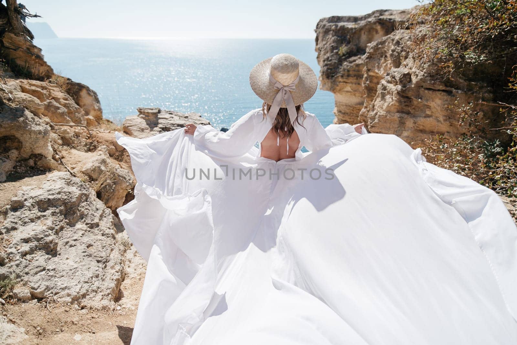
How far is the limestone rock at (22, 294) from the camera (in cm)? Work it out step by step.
Edges: (12, 294), (31, 295)
True span ≈ 13.7 cm
Span in the image = √((31 − 12)² + (295 − 294)²) = 19 px
Focal length ≈ 310 px
Distance = focal length × true span ÷ span in the image = 310 × 13.7 ÷ 19 = 223.5 cm
